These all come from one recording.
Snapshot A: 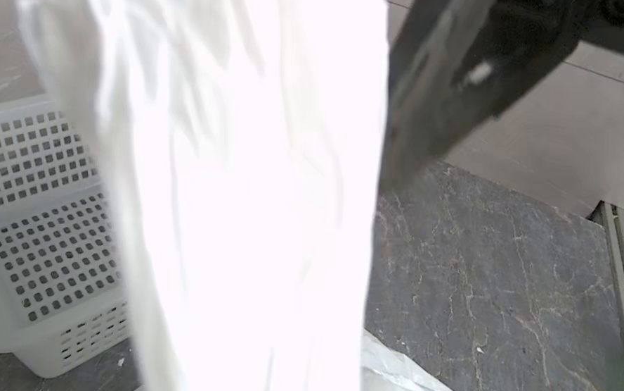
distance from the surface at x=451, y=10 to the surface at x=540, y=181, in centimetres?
78.5 centimeters
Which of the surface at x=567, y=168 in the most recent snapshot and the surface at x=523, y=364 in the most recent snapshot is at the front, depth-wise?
the surface at x=523, y=364 in the most recent snapshot
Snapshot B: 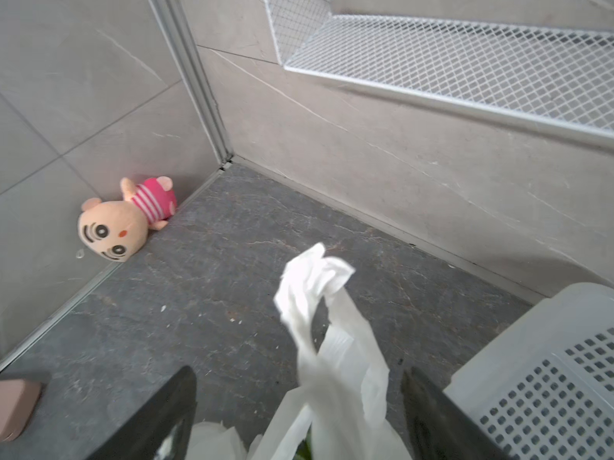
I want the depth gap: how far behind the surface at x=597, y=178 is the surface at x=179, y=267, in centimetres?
22.8 centimeters
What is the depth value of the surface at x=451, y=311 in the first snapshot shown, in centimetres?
52.3 centimeters
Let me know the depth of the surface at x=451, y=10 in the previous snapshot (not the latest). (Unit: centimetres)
6.9 centimeters
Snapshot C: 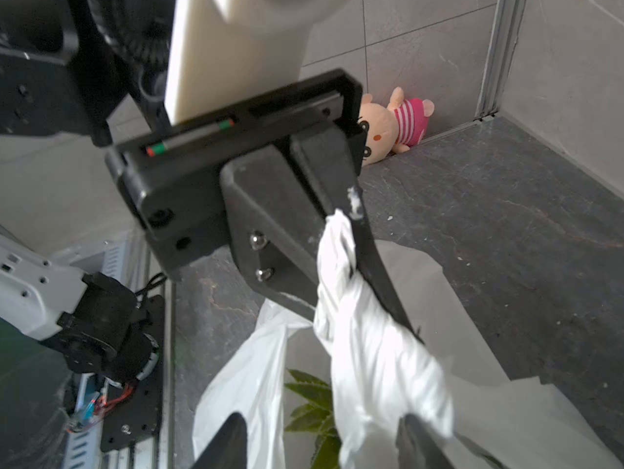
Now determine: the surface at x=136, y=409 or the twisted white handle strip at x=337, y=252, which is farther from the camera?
the surface at x=136, y=409
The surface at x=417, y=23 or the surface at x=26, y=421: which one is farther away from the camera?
the surface at x=417, y=23
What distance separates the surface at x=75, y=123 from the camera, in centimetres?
17.5 centimeters
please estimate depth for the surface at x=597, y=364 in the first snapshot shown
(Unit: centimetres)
50.7 centimeters
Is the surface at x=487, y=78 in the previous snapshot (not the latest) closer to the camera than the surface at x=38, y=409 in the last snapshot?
yes
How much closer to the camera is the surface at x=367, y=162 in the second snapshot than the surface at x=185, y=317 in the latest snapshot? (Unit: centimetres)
8.6 centimeters
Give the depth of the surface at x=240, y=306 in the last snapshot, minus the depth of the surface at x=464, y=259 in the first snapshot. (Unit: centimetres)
-8.9 centimeters
